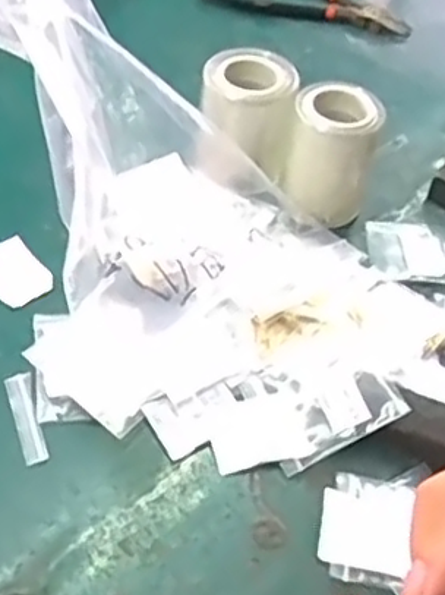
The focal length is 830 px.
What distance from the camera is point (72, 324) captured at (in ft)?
1.296

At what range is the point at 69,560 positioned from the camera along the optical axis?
1.067ft

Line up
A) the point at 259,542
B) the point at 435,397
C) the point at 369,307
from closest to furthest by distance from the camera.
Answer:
the point at 259,542
the point at 435,397
the point at 369,307

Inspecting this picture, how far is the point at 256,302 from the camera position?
41.0cm

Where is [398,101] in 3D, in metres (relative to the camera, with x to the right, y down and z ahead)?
(0.114, -0.127, 0.543)

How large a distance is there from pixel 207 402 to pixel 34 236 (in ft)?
0.444

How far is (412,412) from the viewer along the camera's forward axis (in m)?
0.364

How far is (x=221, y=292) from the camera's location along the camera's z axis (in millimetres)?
411

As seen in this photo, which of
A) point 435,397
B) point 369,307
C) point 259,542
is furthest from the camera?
point 369,307

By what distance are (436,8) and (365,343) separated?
1.347ft

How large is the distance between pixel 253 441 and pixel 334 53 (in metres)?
0.318

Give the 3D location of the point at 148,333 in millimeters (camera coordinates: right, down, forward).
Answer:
(-36, 17, 399)

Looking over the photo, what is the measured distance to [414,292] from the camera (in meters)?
0.436

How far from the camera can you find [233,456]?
0.362 m

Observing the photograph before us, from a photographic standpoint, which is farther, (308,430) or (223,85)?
(223,85)

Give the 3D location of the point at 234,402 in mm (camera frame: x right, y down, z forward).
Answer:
(6, 47, 376)

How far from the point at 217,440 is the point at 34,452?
80mm

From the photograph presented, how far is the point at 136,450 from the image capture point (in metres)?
0.359

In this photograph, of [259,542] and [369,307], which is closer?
[259,542]

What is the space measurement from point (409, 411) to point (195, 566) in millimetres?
113

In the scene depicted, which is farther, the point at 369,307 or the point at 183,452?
the point at 369,307

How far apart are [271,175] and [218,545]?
0.682ft

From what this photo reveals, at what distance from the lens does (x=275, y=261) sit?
0.421 meters
